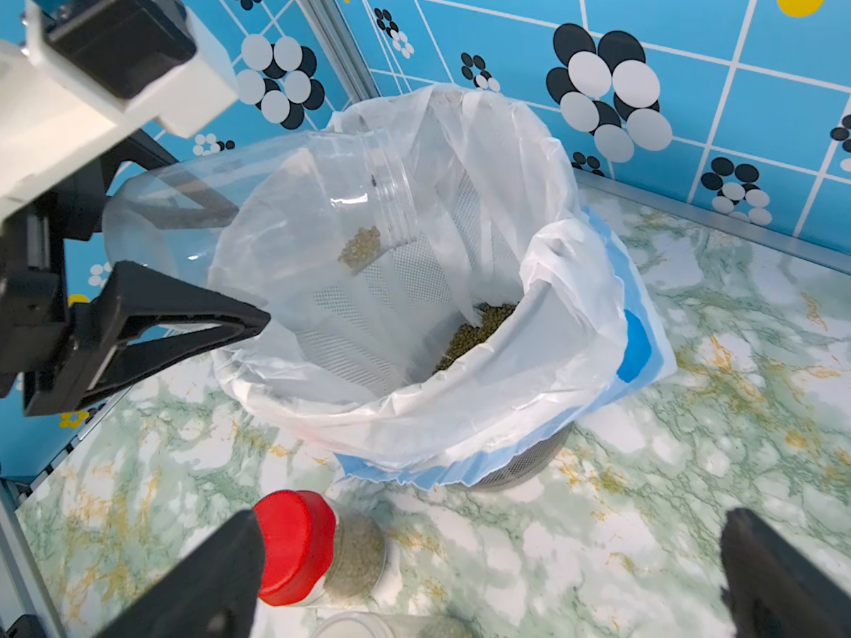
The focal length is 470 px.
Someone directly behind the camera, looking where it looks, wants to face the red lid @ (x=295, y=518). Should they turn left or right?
left
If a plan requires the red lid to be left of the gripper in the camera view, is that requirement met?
yes
